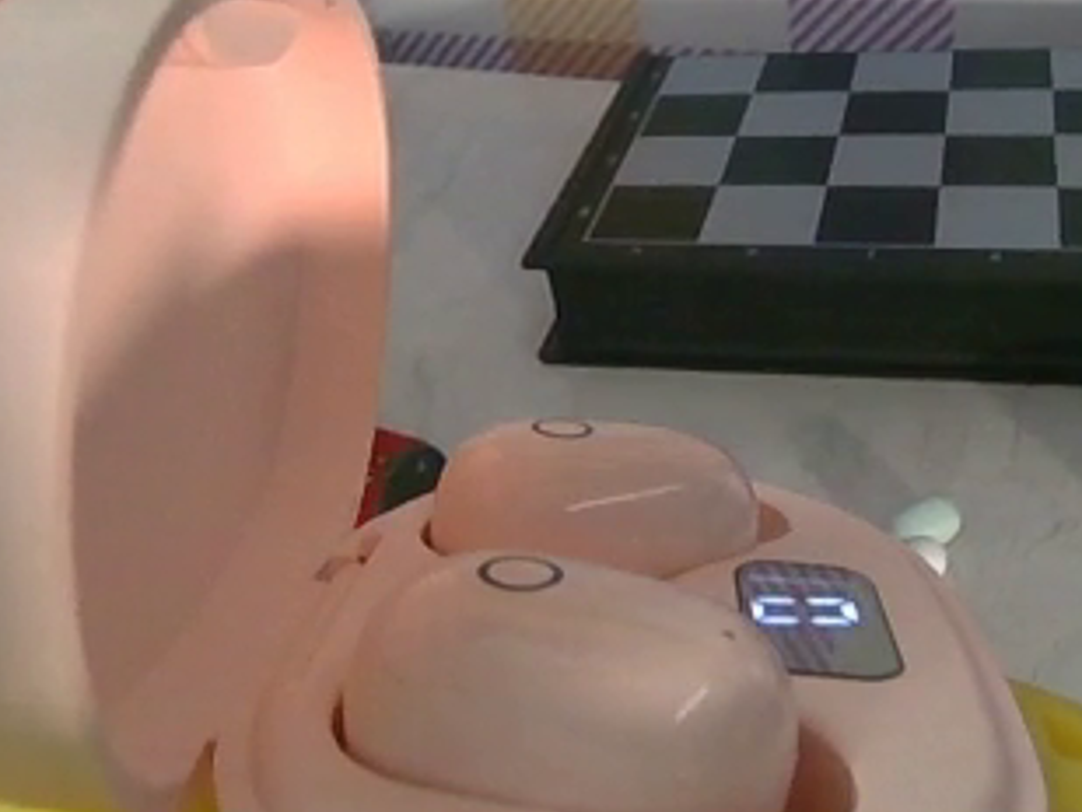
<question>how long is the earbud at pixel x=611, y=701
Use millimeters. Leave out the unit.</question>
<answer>21</answer>
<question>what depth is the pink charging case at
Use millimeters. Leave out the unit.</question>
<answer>68</answer>
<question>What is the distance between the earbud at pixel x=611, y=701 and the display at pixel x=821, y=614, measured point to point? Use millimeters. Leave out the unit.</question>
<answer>22</answer>
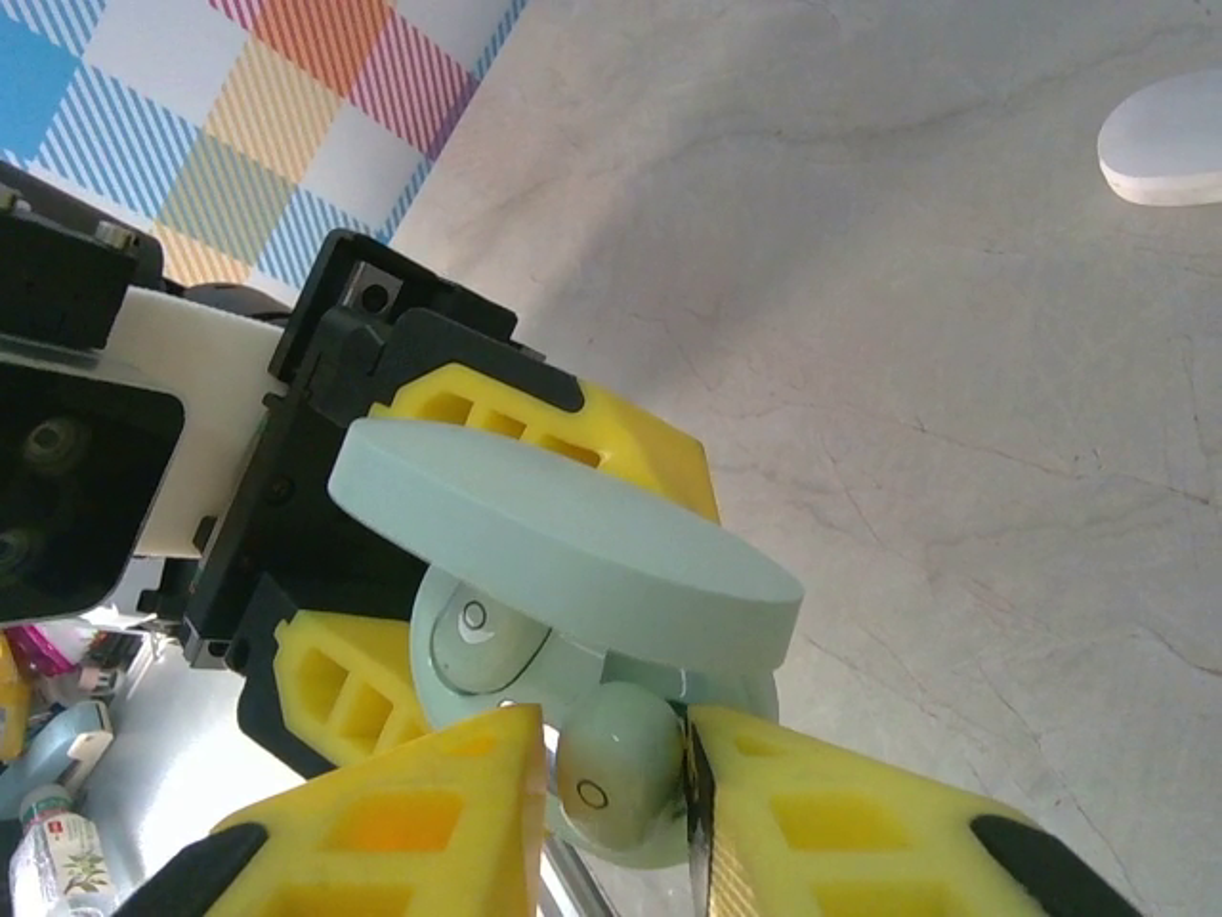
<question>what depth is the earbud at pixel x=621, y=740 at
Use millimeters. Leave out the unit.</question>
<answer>83</answer>
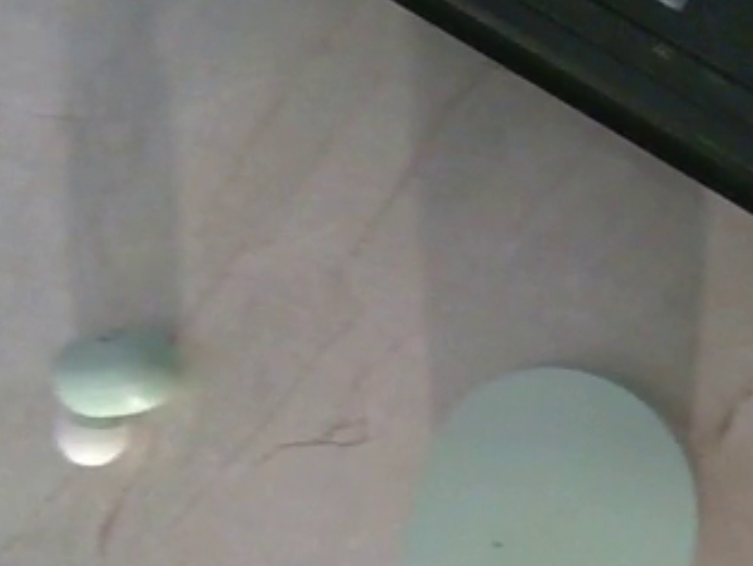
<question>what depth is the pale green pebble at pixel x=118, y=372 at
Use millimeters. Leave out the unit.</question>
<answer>157</answer>
